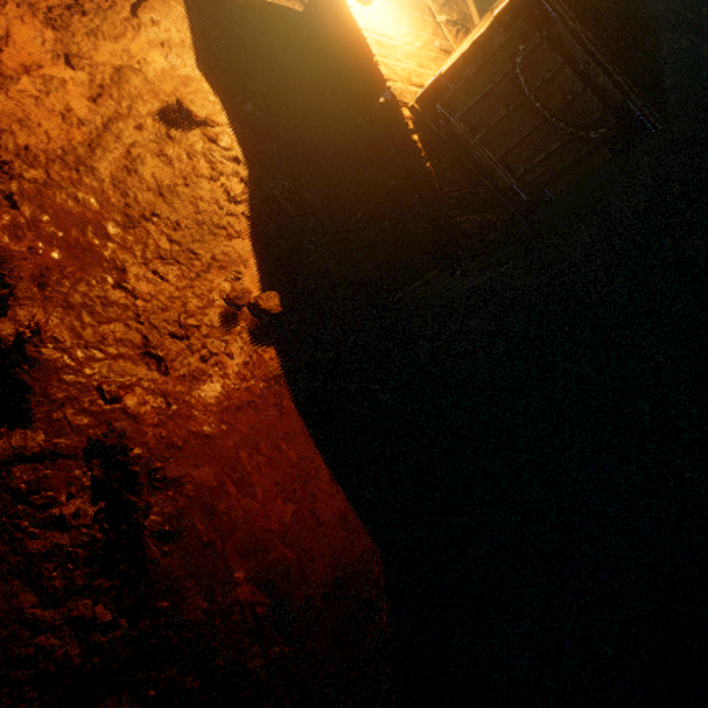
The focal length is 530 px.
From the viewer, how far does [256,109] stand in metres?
3.35

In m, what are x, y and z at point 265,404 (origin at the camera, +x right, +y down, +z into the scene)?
(-0.49, 0.27, 2.90)

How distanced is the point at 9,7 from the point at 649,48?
372cm

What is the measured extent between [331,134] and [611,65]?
1.66m

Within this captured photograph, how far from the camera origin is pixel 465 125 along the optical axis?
2.93 metres

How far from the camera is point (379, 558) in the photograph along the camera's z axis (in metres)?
2.82

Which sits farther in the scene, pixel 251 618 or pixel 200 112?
pixel 200 112

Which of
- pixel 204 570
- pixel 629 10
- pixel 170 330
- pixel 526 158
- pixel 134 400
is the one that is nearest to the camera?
pixel 204 570

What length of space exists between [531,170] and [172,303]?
7.03 feet

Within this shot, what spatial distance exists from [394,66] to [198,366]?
2105 millimetres

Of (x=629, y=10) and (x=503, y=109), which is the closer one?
(x=503, y=109)

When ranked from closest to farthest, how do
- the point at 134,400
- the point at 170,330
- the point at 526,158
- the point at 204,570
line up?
1. the point at 204,570
2. the point at 134,400
3. the point at 170,330
4. the point at 526,158

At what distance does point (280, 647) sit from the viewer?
2306mm

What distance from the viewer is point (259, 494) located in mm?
2580

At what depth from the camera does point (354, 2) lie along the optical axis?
3083 millimetres

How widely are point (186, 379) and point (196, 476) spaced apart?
500 mm

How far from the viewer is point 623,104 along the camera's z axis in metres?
2.55

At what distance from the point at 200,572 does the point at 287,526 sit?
1.55 feet

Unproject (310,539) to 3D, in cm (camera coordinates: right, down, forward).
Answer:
(-22, 88, 261)

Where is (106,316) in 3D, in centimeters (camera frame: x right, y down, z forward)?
(-122, -19, 254)

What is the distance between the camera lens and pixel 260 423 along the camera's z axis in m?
2.83

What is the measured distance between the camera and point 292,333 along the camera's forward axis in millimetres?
3178

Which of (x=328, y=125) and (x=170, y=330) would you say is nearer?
(x=170, y=330)
